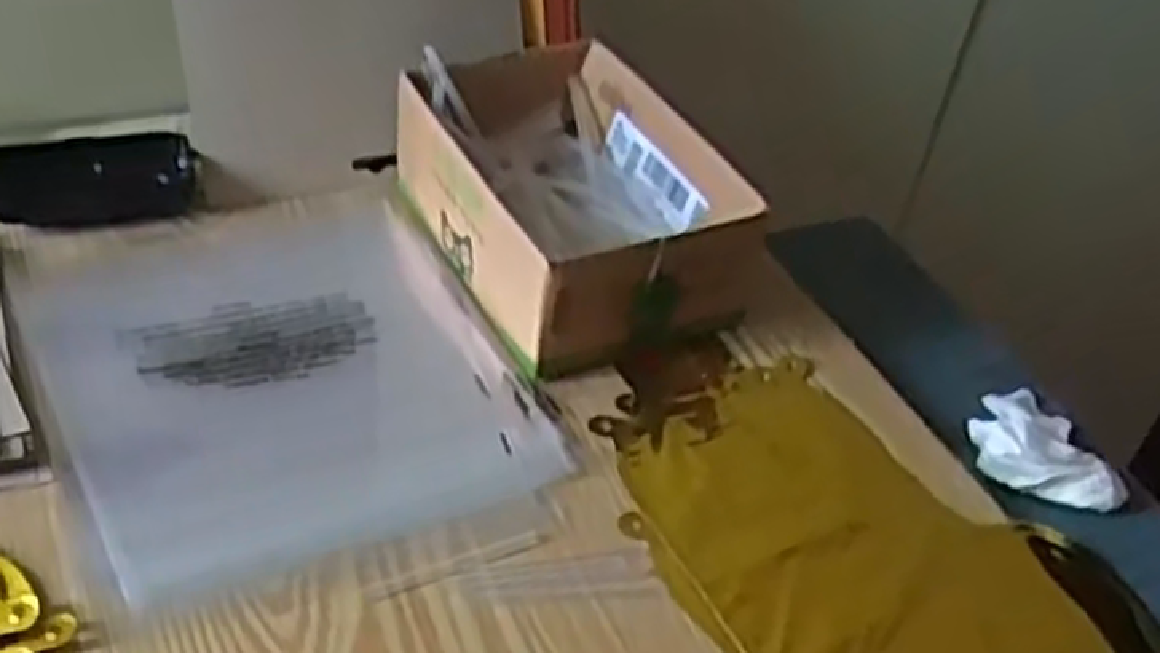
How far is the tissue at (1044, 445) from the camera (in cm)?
60.5
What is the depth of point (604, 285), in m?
0.628
